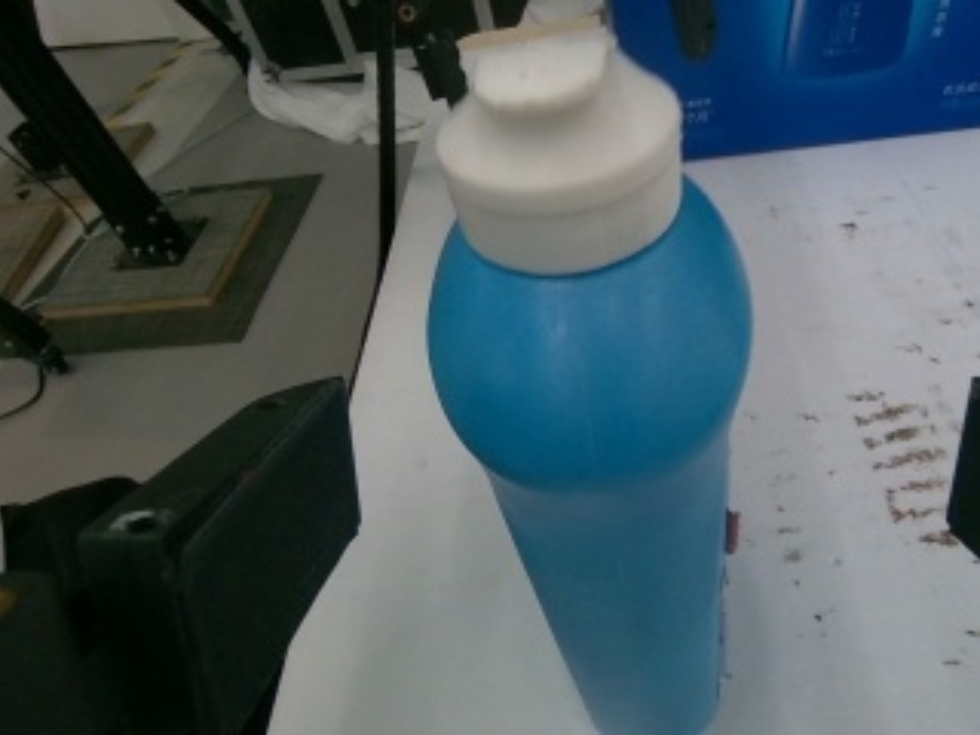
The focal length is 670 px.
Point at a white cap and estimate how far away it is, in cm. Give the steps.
Location: (558, 136)
Opposite edges: (444, 169), (678, 141)
Size in pixels = sqrt((678 - 444)^2 + (169 - 141)^2) = 236 px
Actual size: about 2.9 cm
Distance = focal length * actual size / size in pixels = 670 * 2.9 / 236 = 8.2 cm
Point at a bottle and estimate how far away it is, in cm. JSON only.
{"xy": [592, 307], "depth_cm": 8.7}
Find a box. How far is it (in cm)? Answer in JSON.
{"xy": [794, 71], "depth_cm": 37.1}
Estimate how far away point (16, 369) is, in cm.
136.6
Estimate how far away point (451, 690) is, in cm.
22.2
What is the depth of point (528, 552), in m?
0.12
